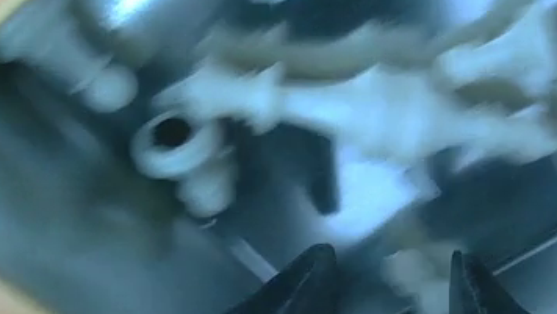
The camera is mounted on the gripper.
Q: In three-dimensional space, how far apart are pixel x=451, y=138 and pixel x=102, y=99?
A: ~7.4 centimetres.
Q: What distance separates pixel x=451, y=138 from the camera?
A: ~14.2 centimetres.
Q: Tell me the distance from the viewpoint to pixel x=359, y=144.
A: ~14.6 centimetres.
Q: Nearer to camera: pixel x=503, y=306, or pixel x=321, y=217?
A: Pixel x=503, y=306.
Q: Estimate the distance that separates pixel x=359, y=144 and pixel x=319, y=180.
A: ~1.5 centimetres.
Q: How far off is pixel x=102, y=99 from whoever took this picture?
A: ~15.1 centimetres.
